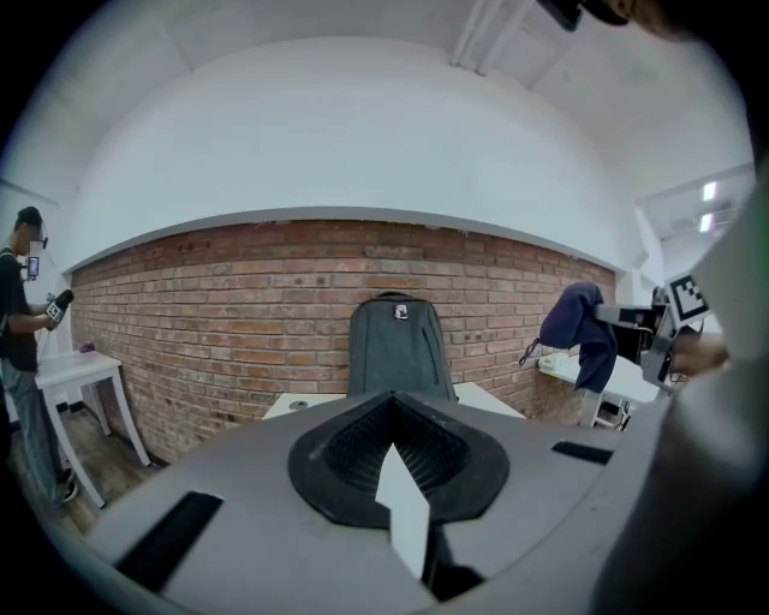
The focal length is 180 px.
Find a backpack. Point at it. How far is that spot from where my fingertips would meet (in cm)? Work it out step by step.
Where the fingertips would meet: at (398, 388), depth ≈ 11.0 cm
Backpack: at (397, 336), depth ≈ 49.5 cm
Ahead = object depth − fingertip depth = 49.5 − 11.0 = 38.5 cm
Right of the fingertips ≈ 2.3 cm
Down from the fingertips ≈ 3.4 cm
Distance = √(ahead² + right² + down²) = √(38.5² + 2.3² + 3.4²) = 38.7 cm
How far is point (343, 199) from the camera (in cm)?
51.5
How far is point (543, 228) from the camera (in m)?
0.638
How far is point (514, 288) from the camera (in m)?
0.767
